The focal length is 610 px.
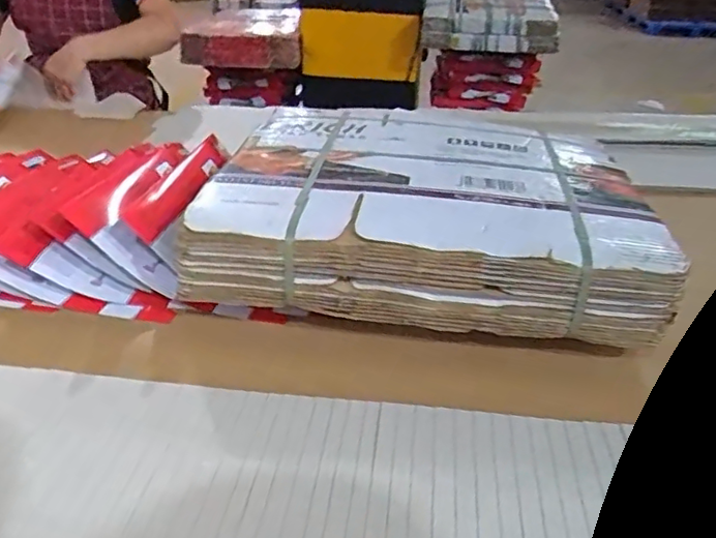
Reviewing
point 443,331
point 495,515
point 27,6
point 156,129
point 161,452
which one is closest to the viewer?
point 495,515

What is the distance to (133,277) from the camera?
0.72m

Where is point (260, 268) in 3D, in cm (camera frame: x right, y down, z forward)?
(-10.1, -0.1, 62.8)

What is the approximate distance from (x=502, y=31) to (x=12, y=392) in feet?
5.66

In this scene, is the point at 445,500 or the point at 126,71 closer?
the point at 445,500

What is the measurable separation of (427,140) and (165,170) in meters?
0.37

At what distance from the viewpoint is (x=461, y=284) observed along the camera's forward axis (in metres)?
0.61

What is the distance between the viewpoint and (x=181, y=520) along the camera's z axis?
448 millimetres

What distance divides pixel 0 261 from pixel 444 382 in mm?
525

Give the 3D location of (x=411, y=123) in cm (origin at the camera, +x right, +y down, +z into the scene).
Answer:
(7.9, -21.5, 90.0)

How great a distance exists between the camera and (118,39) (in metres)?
1.58

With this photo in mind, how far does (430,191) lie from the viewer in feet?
2.26

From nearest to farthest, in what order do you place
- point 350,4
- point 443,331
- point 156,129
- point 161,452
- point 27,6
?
point 161,452 → point 443,331 → point 156,129 → point 27,6 → point 350,4

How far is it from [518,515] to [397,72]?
6.387ft

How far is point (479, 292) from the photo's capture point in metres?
0.61

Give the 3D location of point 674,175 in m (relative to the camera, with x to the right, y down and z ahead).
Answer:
(0.577, -0.171, 1.112)

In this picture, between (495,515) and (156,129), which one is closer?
(495,515)

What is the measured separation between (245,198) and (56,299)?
25.8 cm

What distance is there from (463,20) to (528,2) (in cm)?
23.4

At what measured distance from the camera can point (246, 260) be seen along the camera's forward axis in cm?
62.6

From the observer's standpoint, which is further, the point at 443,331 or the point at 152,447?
the point at 443,331

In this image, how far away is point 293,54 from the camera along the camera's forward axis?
2.19m

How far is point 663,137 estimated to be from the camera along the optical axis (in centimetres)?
114.3
